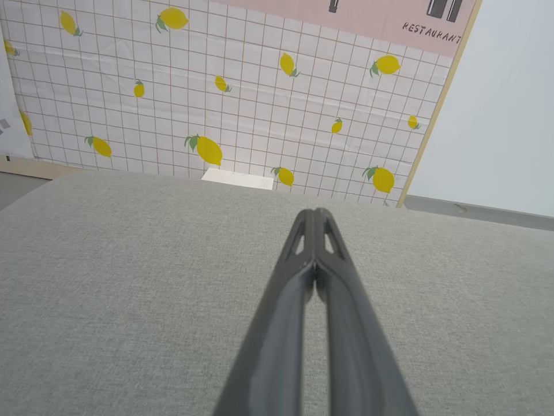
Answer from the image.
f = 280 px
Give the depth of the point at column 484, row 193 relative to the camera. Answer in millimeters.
Seen from the camera, the point at column 484, row 193 lies at a depth of 1126 millimeters.

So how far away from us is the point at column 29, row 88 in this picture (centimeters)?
The camera is separated from the point at column 29, row 88 by 85.8 centimeters.

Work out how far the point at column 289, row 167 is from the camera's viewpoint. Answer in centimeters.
From the viewpoint of this photo, the point at column 289, row 167 is 94.3 centimeters away.

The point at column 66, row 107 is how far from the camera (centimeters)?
The distance between the lens and the point at column 66, row 107 is 88.4 centimeters.

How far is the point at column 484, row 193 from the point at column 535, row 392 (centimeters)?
In the real scene, the point at column 484, row 193 and the point at column 535, row 392 are separated by 117.3 centimeters, point to point.

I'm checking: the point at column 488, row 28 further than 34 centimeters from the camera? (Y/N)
Y

